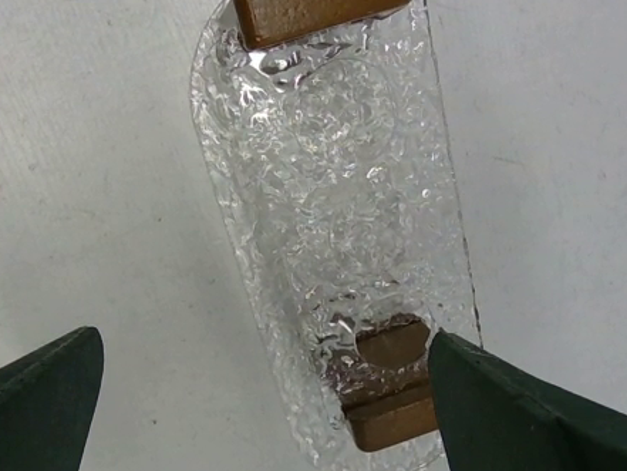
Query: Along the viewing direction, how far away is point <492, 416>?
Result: approximately 0.107 m
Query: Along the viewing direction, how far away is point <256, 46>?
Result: approximately 0.190 m
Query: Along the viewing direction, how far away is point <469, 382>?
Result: approximately 0.119 m
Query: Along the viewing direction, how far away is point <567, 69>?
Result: approximately 0.305 m
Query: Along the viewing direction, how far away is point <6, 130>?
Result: approximately 0.250 m
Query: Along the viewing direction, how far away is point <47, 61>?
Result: approximately 0.248 m
